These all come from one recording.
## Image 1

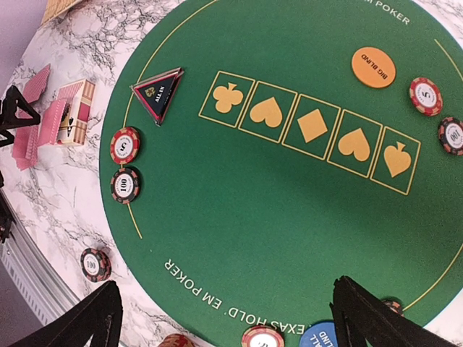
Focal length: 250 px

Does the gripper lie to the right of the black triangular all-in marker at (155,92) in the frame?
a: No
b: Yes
b
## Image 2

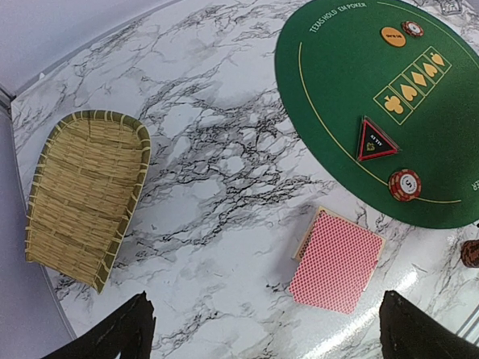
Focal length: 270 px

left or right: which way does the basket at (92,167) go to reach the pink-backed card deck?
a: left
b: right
b
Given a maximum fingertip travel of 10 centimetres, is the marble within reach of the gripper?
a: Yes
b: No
b
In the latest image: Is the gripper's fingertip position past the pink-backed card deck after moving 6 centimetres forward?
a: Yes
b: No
b
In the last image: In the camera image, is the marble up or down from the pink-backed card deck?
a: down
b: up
b
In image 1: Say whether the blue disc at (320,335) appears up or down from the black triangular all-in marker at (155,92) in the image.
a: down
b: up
a
